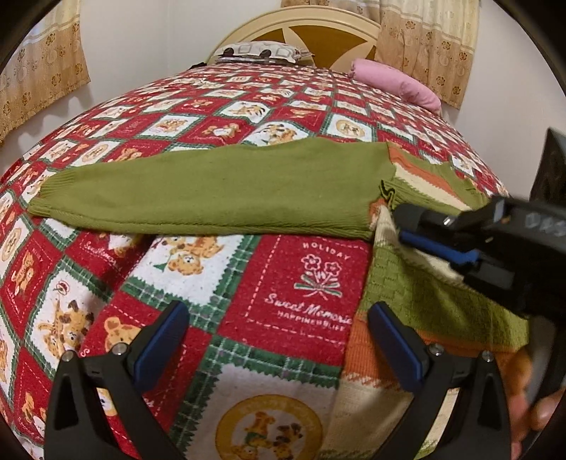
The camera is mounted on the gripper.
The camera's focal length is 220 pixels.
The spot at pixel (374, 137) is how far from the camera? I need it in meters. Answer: 0.305 m
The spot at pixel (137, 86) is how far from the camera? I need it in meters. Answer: 1.159 m
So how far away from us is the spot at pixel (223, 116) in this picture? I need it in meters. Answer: 0.303 m
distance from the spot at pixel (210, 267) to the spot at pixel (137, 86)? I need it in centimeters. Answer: 199.1 cm
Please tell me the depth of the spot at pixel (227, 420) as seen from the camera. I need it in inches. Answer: 2.9 in
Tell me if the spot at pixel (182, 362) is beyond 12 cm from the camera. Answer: No
